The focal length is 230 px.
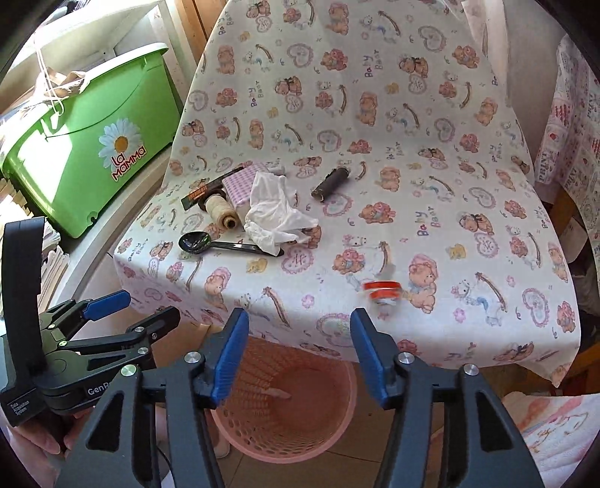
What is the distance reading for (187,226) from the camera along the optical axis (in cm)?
25.1

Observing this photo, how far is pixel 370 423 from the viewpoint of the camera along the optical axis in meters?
0.39

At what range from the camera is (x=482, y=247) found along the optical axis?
0.15 meters

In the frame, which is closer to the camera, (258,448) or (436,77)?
(436,77)

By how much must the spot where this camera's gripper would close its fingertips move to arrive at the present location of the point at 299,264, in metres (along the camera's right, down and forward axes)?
(-0.001, -0.028, 0.053)

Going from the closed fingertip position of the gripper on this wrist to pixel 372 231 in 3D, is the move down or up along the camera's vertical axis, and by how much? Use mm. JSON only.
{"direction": "up", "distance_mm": 55}

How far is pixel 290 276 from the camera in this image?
177 mm

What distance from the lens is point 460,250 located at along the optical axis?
0.15m

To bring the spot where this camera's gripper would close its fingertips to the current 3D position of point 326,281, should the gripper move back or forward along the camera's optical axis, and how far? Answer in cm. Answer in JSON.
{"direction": "forward", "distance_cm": 3.7}

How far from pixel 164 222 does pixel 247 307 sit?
193 mm

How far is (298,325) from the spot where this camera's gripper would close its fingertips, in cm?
3.4

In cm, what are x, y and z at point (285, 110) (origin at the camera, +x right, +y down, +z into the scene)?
(-2.0, -19.5, 27.2)

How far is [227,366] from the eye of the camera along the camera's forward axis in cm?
7.7

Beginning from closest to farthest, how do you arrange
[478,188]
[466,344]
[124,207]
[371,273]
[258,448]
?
[466,344]
[371,273]
[478,188]
[258,448]
[124,207]

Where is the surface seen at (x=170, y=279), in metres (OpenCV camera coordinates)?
(-0.131, 0.026, 0.206)

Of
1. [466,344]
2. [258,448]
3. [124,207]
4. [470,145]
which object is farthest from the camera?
[124,207]

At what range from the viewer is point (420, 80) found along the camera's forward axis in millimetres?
195

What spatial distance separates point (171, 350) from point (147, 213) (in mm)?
374

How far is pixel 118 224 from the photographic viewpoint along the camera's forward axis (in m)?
0.33

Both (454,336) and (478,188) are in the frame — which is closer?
(454,336)

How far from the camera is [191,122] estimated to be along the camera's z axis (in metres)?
0.28

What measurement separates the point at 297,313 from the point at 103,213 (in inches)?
17.55

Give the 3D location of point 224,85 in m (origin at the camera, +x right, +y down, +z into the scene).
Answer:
(-0.109, -0.243, 0.256)

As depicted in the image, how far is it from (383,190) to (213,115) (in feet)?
0.89

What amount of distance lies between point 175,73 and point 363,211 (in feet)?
1.91

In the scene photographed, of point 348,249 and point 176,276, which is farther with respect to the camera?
point 176,276

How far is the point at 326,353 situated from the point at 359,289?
7.0 cm
